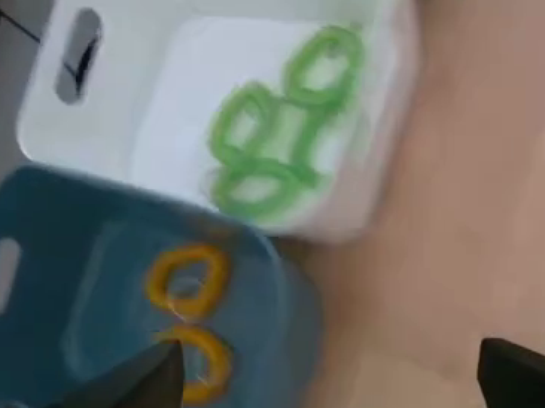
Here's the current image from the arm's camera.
**Vertically in the frame, which direction is the teal bin seen at (x=91, y=230) from the white bin seen at (x=107, y=137): down or up?
1: down
2: up**
1

**How should the gripper move sideways to get away from the teal bin seen at (x=91, y=230): to the left or to the right?
1: right
2: left**
1

**Based on the image, should the gripper go left or right to approach the white bin seen at (x=107, y=137)?
1: left
2: right**
1

**After the gripper moves 300 millimeters in its pointing direction, are the fingertips beyond the point level with the teal bin seen at (x=91, y=230)?
1: No
2: Yes**
2

